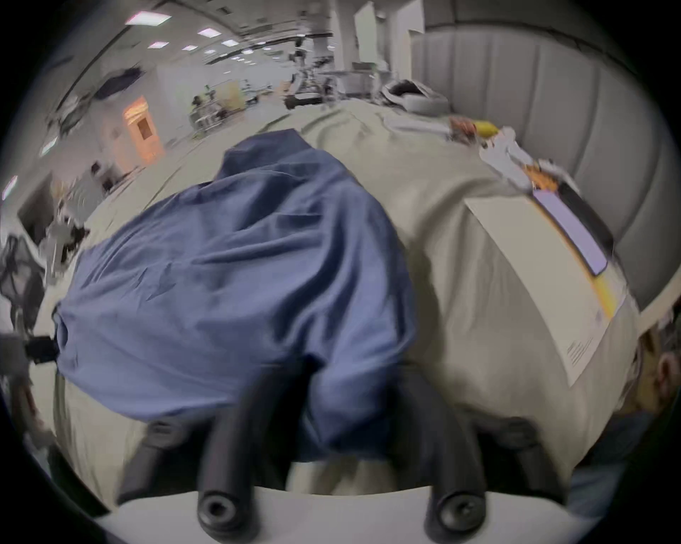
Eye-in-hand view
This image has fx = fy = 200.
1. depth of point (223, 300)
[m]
Approximately 0.127 m
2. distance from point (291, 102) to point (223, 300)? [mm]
Approximately 4042 mm
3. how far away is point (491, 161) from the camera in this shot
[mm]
Approximately 240 mm
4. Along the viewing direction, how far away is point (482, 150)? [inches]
Approximately 10.0 in
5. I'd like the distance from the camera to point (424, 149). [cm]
Approximately 27.4 cm
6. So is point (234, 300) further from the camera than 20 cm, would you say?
No
